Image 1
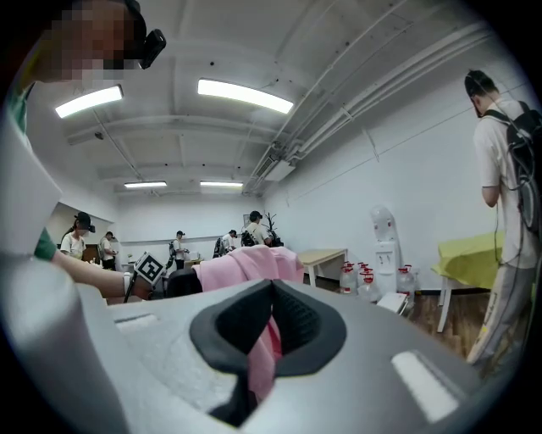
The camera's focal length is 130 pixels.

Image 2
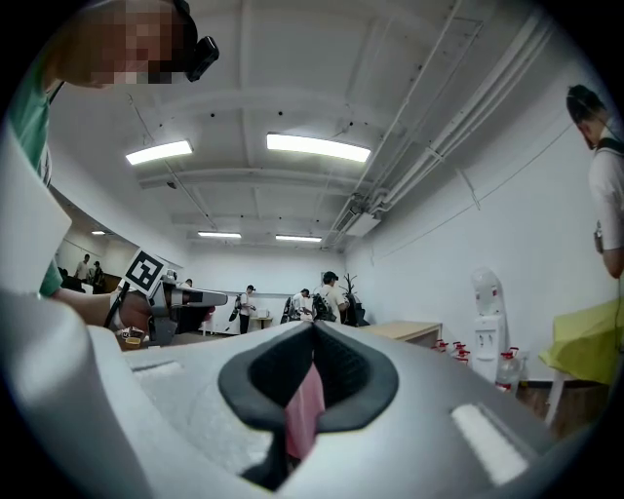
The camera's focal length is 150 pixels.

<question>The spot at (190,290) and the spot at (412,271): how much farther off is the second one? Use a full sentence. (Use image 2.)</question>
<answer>Taking the spot at (190,290) as the reference, the spot at (412,271) is farther away by 2.16 meters.</answer>
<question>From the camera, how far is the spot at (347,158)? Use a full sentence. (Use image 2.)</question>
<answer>Measured from the camera, the spot at (347,158) is 1.68 meters away.</answer>
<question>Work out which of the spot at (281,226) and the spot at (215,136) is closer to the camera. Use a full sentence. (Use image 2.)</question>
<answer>In the depth comparison of the spot at (281,226) and the spot at (215,136), the closer one is the spot at (215,136).</answer>
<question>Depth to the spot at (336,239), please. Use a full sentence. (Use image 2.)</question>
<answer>Relative to the camera, the spot at (336,239) sits at a depth of 4.73 meters.</answer>
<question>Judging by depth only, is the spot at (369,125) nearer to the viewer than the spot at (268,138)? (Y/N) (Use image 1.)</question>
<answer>Y</answer>
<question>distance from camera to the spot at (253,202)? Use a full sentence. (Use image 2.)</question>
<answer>The picture puts the spot at (253,202) at a depth of 3.58 meters.</answer>
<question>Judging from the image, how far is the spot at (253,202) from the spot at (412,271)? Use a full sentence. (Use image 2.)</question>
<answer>Measured point to point, the spot at (253,202) and the spot at (412,271) are 3.91 meters apart.</answer>
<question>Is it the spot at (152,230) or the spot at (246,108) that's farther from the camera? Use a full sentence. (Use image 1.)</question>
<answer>Of the spot at (152,230) and the spot at (246,108), the more distant from the viewpoint is the spot at (152,230).</answer>
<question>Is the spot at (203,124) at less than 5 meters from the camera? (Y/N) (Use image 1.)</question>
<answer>Y</answer>
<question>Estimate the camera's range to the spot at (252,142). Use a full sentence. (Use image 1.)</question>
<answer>The camera sees the spot at (252,142) at a depth of 3.07 meters.</answer>
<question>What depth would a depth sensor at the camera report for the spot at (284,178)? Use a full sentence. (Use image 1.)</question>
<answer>The spot at (284,178) appears at a camera distance of 4.12 meters.</answer>
